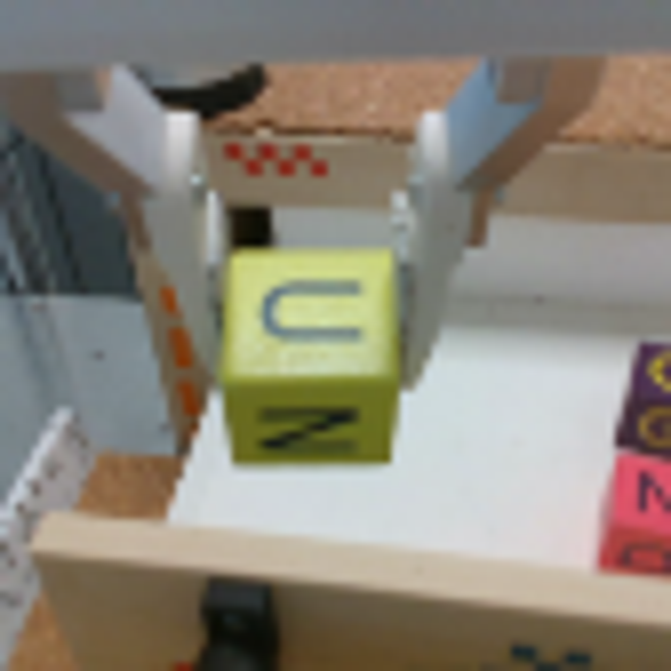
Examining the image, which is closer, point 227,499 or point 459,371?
point 227,499

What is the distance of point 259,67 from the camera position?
40.3 cm

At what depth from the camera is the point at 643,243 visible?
1.419 ft

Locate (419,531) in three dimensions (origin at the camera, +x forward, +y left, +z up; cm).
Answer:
(35.1, -3.2, -8.1)

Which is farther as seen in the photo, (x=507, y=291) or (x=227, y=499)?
(x=507, y=291)

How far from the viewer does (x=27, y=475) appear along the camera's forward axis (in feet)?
1.574

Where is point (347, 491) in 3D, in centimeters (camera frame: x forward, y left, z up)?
(36.7, -0.2, -6.8)

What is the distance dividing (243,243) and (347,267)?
0.308 metres

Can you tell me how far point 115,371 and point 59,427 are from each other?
15.67 inches

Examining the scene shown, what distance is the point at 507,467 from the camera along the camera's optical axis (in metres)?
0.375

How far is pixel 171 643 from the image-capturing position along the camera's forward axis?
11.60 inches

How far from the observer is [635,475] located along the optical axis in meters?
0.327

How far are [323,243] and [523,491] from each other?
17.3cm

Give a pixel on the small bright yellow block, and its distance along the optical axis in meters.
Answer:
(315, 363), 0.188 meters

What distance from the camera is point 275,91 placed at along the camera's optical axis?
415 millimetres

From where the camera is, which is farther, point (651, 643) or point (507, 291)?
point (507, 291)

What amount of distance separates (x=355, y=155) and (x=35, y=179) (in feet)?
5.454

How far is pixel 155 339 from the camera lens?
48.4 cm

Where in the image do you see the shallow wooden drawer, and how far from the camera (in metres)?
(483, 459), 0.379 metres
